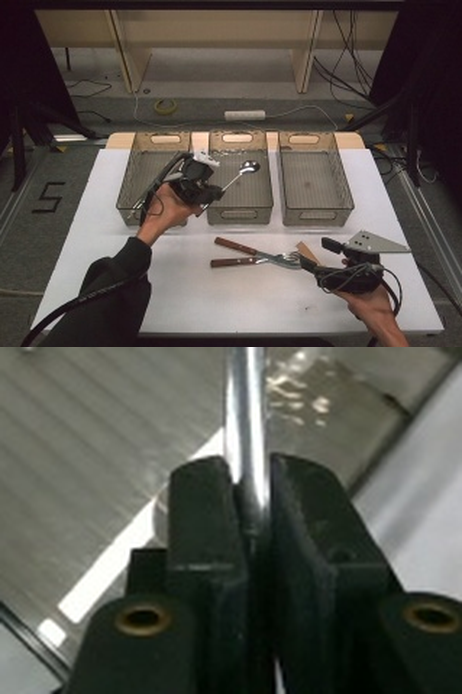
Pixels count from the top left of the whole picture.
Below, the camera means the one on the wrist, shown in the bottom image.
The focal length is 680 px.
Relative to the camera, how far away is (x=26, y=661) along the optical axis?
21.4 centimetres

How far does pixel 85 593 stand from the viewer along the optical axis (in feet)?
0.723

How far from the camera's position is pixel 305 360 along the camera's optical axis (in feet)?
0.844

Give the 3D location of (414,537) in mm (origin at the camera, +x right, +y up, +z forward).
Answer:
(63, -5, 239)

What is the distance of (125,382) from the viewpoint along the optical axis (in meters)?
0.248

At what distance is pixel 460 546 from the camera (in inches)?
9.40

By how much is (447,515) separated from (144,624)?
0.194m

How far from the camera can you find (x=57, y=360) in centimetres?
24.9

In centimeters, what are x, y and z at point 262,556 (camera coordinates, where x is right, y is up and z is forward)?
(0.4, -0.5, 9.3)

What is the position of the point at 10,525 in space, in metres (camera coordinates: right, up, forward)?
(-0.075, -0.001, 0.226)

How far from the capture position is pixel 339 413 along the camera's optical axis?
25.1 centimetres

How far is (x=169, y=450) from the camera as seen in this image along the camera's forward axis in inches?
9.45

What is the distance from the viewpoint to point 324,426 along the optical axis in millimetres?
249
